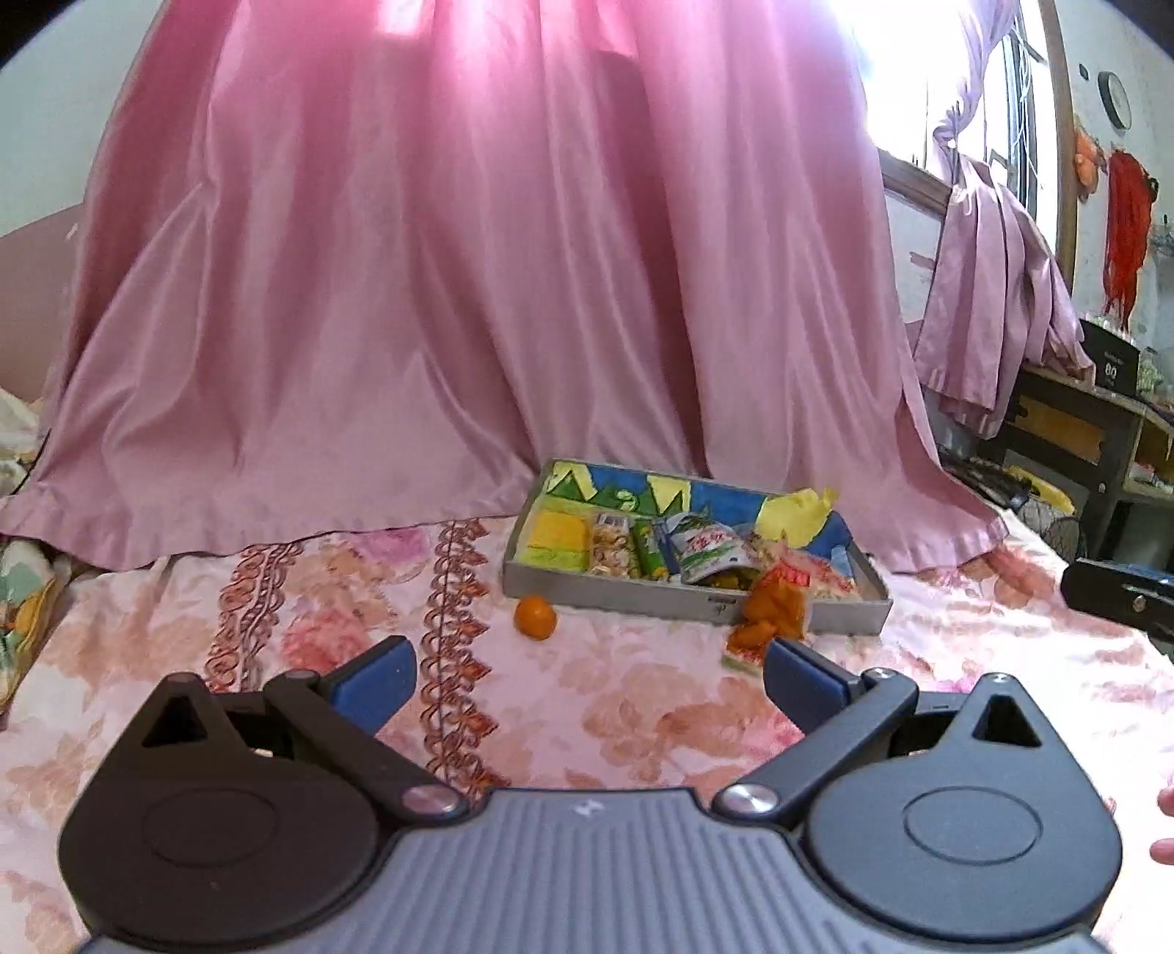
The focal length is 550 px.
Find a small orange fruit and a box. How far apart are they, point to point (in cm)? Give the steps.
Small orange fruit: pixel (535, 616), depth ≈ 40.5 cm
Box: pixel (608, 591), depth ≈ 44.5 cm
Difference in the image plane ≈ 5.8 cm
Depth difference = 44.5 - 40.5 = 4.0 cm
Total distance = √(difference in the image plane² + depth difference²) = √(5.8² + 4.0²) = 7.0 cm
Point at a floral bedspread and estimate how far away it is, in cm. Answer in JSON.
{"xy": [624, 712], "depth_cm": 35.2}
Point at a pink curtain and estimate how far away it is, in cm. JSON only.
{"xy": [439, 293], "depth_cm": 57.9}
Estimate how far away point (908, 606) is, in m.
0.49
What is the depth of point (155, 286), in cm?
41.7
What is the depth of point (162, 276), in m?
0.42
